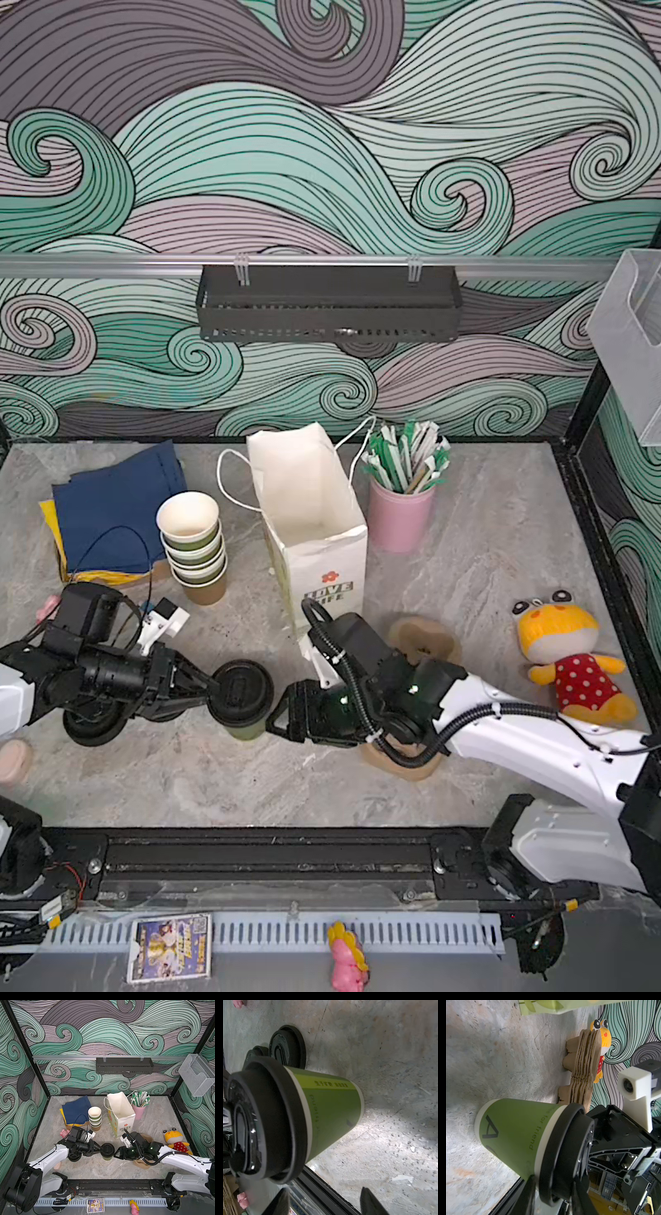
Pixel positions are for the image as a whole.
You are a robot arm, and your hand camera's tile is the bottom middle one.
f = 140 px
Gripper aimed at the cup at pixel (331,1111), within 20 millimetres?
no
